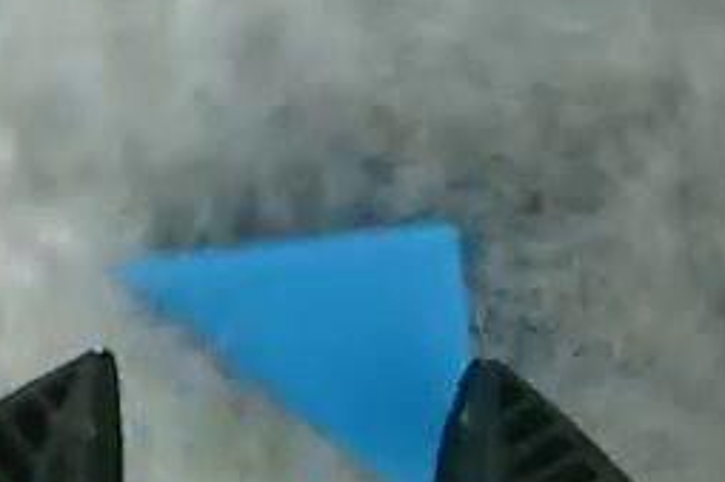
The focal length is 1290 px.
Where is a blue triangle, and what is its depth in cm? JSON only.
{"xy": [343, 323], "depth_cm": 12.5}
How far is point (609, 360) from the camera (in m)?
0.136
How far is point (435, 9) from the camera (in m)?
0.131
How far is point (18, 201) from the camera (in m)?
0.135
